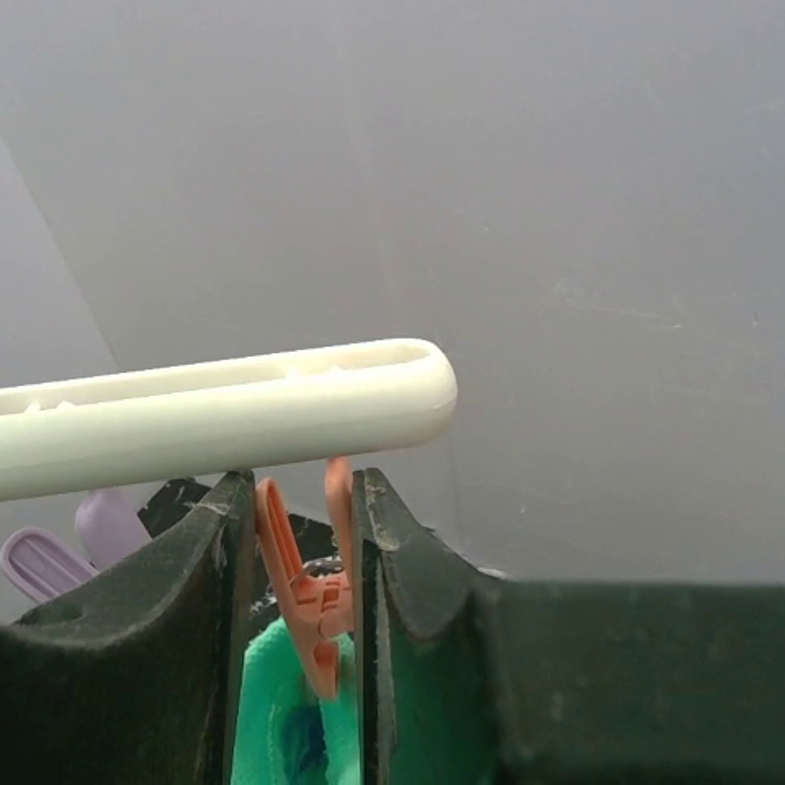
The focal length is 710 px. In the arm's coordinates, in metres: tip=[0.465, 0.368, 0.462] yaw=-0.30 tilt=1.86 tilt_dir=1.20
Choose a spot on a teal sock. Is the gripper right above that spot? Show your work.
Teal sock: pixel (296, 731)
Where the gripper would land: (302, 483)
Gap right in the image ≈ -0.021 m
Gap up in the image ≈ -0.015 m
Image right, in the arm's axes = (cos(yaw), sin(yaw)) = (cos(-0.30), sin(-0.30)) = (0.955, -0.296)
Image up, in the arm's axes = (-sin(yaw), cos(yaw)) = (0.296, 0.955)
Move = gap right × image right + gap up × image up = -0.021 × (0.955, -0.296) + (-0.015) × (0.296, 0.955) = (-0.024, -0.008) m
Target = tip + move = (0.465, 0.368) + (-0.024, -0.008) = (0.441, 0.360) m
Distance to move = √((-0.024)² + (-0.008)²) = 0.025 m
Lined up (within 0.02 m)? 0.025 ≥ 0.02, so no
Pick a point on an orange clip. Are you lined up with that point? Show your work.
Orange clip: pixel (311, 597)
Where the gripper would land: (302, 483)
Gap right in the image ≈ -0.006 m
Gap up in the image ≈ -0.009 m
Image right, in the arm's axes = (cos(yaw), sin(yaw)) = (cos(-0.30), sin(-0.30)) = (0.955, -0.296)
Image up, in the arm's axes = (-sin(yaw), cos(yaw)) = (0.296, 0.955)
Move = gap right × image right + gap up × image up = -0.006 × (0.955, -0.296) + (-0.009) × (0.296, 0.955) = (-0.008, -0.007) m
Target = tip + move = (0.465, 0.368) + (-0.008, -0.007) = (0.457, 0.361) m
Distance to move = √((-0.008)² + (-0.007)²) = 0.011 m
Lined up (within 0.02 m)? 0.011 < 0.02, so yes
